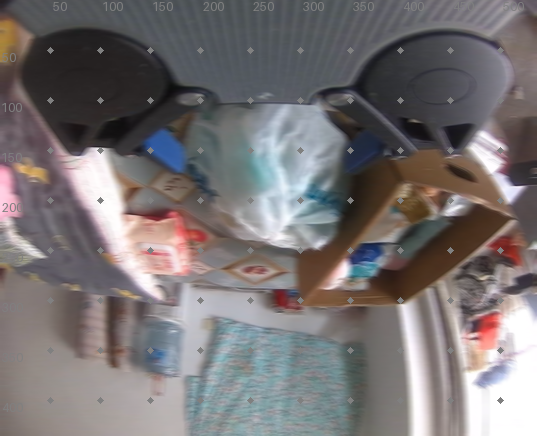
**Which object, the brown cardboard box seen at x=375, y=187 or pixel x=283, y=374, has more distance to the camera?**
Pixel x=283, y=374

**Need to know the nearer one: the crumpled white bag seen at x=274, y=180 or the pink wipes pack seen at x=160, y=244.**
The crumpled white bag

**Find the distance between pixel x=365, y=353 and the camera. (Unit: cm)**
181.9 cm

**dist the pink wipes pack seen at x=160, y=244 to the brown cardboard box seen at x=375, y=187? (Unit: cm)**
38.1 cm

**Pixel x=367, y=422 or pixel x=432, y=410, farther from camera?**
Pixel x=367, y=422

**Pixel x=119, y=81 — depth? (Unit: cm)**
4.5 cm

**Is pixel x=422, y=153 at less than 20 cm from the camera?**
No

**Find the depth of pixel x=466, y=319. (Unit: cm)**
133.6 cm

